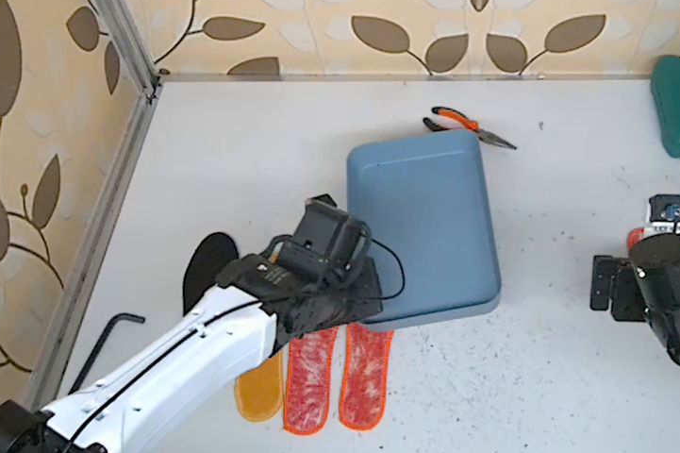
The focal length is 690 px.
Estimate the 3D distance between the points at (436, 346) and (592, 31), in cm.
60.0
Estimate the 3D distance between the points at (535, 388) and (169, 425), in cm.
52.1
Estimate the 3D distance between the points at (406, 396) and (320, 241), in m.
0.323
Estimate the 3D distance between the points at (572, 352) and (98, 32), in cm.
88.9
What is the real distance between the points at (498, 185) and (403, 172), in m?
0.189
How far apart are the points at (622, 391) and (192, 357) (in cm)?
58.0
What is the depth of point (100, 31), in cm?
113.4
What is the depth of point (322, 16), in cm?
116.3
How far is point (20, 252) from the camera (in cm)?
91.6
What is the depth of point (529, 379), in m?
0.897
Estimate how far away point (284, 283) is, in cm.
61.2
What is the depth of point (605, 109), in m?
1.178
